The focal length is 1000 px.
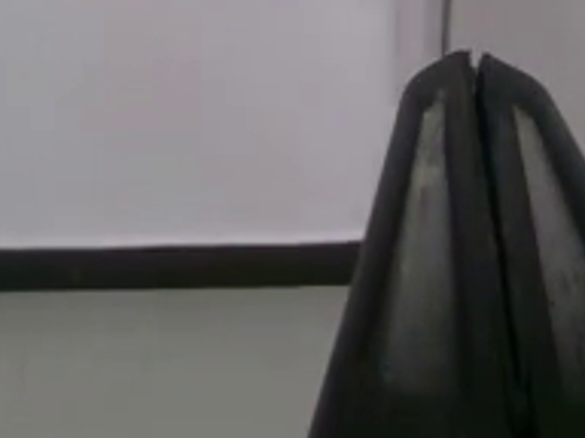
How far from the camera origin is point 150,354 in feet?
3.726

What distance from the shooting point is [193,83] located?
95.0 centimetres

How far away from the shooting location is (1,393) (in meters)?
1.123

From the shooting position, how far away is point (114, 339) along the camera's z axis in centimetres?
115.2

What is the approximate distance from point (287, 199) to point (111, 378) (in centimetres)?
27.4

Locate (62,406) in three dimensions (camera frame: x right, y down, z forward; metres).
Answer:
(-0.240, 0.195, 1.108)

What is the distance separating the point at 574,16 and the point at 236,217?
0.638m

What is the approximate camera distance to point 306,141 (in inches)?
39.56

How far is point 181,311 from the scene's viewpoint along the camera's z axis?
1.164 meters

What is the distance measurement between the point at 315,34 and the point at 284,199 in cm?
23.0

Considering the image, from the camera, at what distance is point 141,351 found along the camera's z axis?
1.139 m

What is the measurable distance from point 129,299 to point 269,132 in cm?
30.1

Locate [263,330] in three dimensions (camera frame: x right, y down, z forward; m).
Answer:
(-0.030, 0.122, 1.143)

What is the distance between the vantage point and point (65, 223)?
1.114 metres

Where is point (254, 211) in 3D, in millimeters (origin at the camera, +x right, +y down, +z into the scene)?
(-39, -10, 1089)

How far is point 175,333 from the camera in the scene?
1148 millimetres
